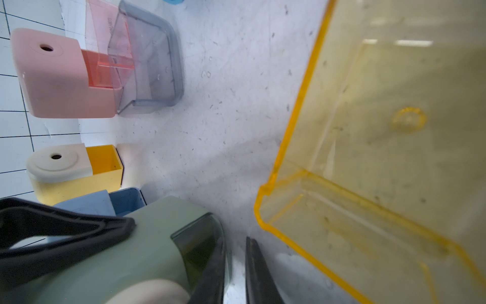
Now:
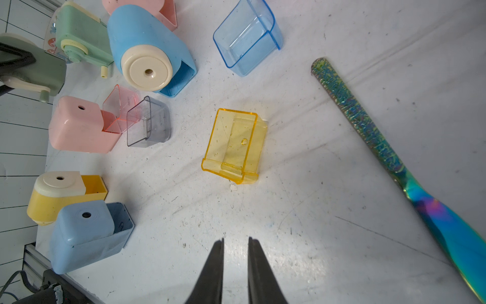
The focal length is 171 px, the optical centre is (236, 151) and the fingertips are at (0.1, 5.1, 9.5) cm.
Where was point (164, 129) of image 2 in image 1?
[171, 79]
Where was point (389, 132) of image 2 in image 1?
out of view
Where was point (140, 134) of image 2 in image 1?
[132, 92]
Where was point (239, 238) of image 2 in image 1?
out of view
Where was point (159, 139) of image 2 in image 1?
[165, 101]
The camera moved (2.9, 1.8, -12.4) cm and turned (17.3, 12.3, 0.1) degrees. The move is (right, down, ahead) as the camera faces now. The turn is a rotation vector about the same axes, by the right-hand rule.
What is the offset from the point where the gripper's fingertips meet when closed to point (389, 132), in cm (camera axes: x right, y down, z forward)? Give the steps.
In image 1: out of view, so can't triangulate
Depth ≈ 12.7 cm
Right of the camera = (x - centre x) · depth / focal length = (389 - 236) · 12.7 / 171 = 11.4 cm
Down from the camera = (y - centre y) · depth / focal length = (132 - 151) · 12.7 / 171 = -1.4 cm
Offset = (right, down, depth) - fingertips = (11.4, -1.4, 12.7) - (0.1, 5.1, 9.5) = (11.3, -6.5, 3.2) cm
Is that point where the fingertips would close? no
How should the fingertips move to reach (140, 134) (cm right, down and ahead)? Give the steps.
In image 1: (132, 92)
Lens distortion: small
With the camera's turn undone = (132, 92) rotated by (-17.3, -12.3, -0.1) degrees = (82, 141)
Parallax in x = 82 - 140 = -58 px
Pixels from centre = 82 - 236 = -154 px
Depth = (focal length · move right - pixels from centre · move ahead) / parallax = (171 · 2.9 - (-154) · (-12.4)) / (-58) = (495.9 - 1909.6) / (-58) = -1413.7 / (-58) = 24.4 cm
Right of the camera = (x - centre x) · depth / focal length = (140 - 236) · 24.4 / 171 = -13.7 cm
Down from the camera = (y - centre y) · depth / focal length = (134 - 151) · 24.4 / 171 = -2.4 cm
Offset = (right, down, depth) - fingertips = (-13.7, -2.4, 24.4) - (0.1, 5.1, 9.5) = (-13.8, -7.5, 14.9) cm
Is that point where the fingertips would close? no
